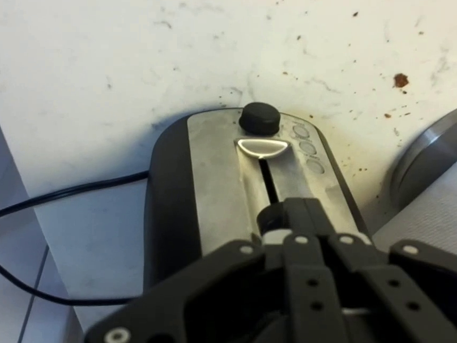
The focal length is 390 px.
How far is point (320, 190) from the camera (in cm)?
23.2
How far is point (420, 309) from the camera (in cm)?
8.8
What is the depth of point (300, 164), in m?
0.248
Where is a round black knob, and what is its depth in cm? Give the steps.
Position in the image: (259, 119)
Opposite edges: (241, 115), (279, 122)
Size in the image = √((279 − 241)² + (122 − 115)²) = 39 px
True size ≈ 2.6 cm
Distance from the camera = focal length × true size ÷ size in the image = 390 × 2.6 ÷ 39 = 26.0 cm
